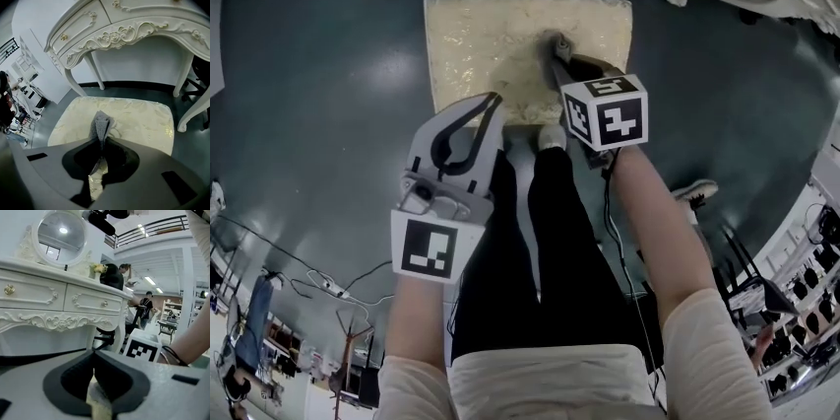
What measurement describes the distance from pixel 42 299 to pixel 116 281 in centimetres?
76.2

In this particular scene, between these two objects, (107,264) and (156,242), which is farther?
(156,242)

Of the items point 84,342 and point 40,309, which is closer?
point 40,309

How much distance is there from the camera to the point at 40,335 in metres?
0.654

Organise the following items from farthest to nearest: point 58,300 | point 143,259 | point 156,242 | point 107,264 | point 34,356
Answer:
point 143,259 → point 156,242 → point 107,264 → point 34,356 → point 58,300

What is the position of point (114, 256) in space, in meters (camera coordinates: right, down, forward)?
(0.417, -2.378, 3.183)

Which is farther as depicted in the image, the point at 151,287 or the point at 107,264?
the point at 151,287

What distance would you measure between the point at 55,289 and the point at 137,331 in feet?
1.051

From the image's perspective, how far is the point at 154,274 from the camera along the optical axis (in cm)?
407.6

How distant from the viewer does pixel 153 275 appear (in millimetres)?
4244

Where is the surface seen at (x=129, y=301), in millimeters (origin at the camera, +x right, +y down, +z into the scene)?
(304, -157, 1054)

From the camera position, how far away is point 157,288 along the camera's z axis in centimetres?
532.4

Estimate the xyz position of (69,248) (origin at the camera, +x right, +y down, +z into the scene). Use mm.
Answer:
(-331, -630, 658)

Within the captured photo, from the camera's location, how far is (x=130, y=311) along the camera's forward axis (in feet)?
3.895

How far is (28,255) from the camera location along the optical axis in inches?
16.29

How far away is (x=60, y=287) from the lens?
0.315 metres

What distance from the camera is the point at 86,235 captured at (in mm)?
682

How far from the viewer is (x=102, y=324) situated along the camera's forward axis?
1.659ft

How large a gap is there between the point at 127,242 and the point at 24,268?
13.372 ft

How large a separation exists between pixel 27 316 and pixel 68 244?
794mm

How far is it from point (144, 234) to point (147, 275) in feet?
7.510

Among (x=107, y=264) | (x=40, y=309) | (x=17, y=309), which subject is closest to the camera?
(x=17, y=309)

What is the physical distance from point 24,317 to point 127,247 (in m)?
3.645
